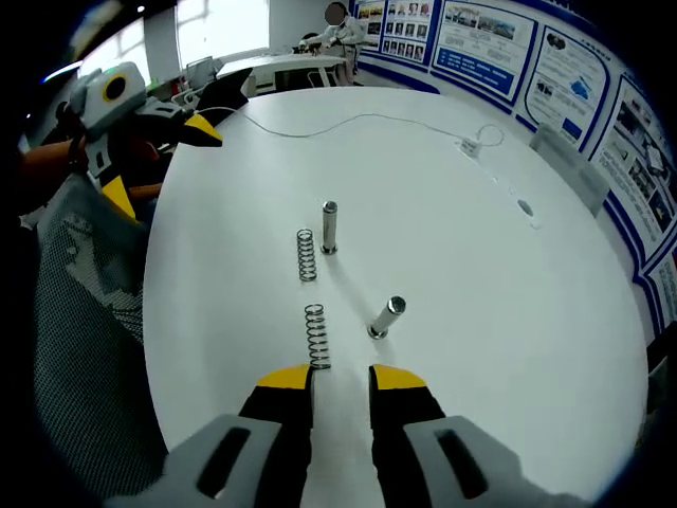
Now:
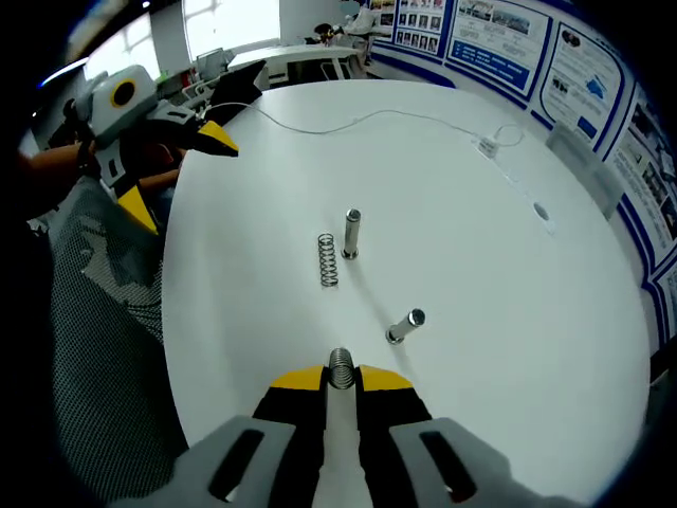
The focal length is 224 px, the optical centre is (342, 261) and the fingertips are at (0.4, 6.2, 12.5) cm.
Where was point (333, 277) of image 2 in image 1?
[312, 271]
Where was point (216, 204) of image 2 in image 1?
[200, 205]
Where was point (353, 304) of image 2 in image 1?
[333, 298]
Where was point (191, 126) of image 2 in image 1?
[178, 119]
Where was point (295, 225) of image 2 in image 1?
[276, 224]
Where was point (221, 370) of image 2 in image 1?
[201, 371]
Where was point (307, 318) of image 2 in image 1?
[286, 313]
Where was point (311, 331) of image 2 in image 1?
[290, 328]
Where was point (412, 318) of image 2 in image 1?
[391, 305]
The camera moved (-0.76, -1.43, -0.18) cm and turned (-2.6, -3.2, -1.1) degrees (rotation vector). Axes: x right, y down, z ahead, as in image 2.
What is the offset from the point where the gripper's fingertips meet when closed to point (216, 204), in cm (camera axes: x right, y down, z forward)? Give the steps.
Same point in image 1: (200, 205)
Lens distortion: too large to triangulate
Depth ≈ 25.8 cm
Right of the camera ≈ -16.8 cm
Down from the camera ≈ -7.6 cm
From the fingertips = (right, down, depth) − fingertips = (-16.8, -7.6, 25.8) − (0.4, 6.2, 12.5) = (-17.2, -13.8, 13.3) cm
Between the fingers? no
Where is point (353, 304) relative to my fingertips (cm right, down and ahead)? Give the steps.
Same point in image 1: (333, 298)
Lens distortion: small
With the camera's turn undone = (333, 298) rotated by (2.6, 3.2, 1.1) degrees = (345, 288)
Parallax in y = 288 − 304 = -16 px
Pixels from centre = 288 − 261 = 27 px
Depth = (focal length × move down − pixels from centre × move ahead) ÷ parallax = (224 × (-1.43) − 27 × (-0.18)) ÷ (-16) = (-320.32 − (-4.86)) ÷ (-16) = -315.46 ÷ (-16) = 19.7 cm
Right of the camera = (x − centre x) × depth ÷ focal length = (353 − 342) × 19.7 ÷ 224 = 1.0 cm
Down from the camera = (y − centre y) × depth ÷ focal length = (304 − 261) × 19.7 ÷ 224 = 3.8 cm
From the fingertips = (right, down, depth) − fingertips = (1.0, 3.8, 19.7) − (0.4, 6.2, 12.5) = (0.6, -2.4, 7.2) cm
Between the fingers? no
